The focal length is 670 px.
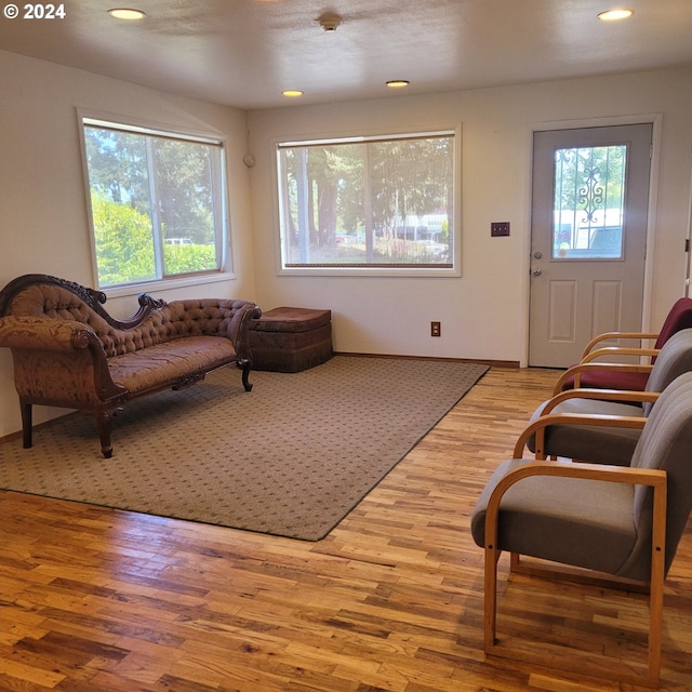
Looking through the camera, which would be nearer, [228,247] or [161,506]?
[161,506]

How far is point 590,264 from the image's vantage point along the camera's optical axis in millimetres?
5426

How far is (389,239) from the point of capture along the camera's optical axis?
242 inches

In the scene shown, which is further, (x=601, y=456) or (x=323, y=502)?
(x=323, y=502)

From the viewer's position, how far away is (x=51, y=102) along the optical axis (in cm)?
431

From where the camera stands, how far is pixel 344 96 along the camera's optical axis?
5746mm

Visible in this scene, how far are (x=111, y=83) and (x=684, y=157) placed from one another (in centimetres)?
427

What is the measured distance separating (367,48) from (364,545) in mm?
2978

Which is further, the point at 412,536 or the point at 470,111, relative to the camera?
the point at 470,111

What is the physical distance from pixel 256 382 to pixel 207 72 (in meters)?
2.39

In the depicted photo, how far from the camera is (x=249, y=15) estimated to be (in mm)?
3348

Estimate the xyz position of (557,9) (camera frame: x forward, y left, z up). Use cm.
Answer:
(338, -107, 171)

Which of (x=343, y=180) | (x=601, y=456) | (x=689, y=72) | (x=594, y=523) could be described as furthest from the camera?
(x=343, y=180)

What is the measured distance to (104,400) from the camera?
370 centimetres

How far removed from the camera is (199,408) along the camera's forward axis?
4.77 m

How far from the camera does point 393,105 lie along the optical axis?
583 centimetres

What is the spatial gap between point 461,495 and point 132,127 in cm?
371

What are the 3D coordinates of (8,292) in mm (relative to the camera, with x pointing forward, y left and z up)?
(3893, 1976, 313)

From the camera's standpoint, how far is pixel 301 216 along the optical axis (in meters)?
6.48

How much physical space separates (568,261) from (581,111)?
1.17 meters

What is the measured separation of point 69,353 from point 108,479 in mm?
740

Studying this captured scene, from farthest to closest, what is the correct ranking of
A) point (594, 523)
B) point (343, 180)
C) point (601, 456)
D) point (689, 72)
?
point (343, 180), point (689, 72), point (601, 456), point (594, 523)

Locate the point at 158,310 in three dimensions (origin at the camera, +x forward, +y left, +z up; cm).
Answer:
(499, 141, 26)
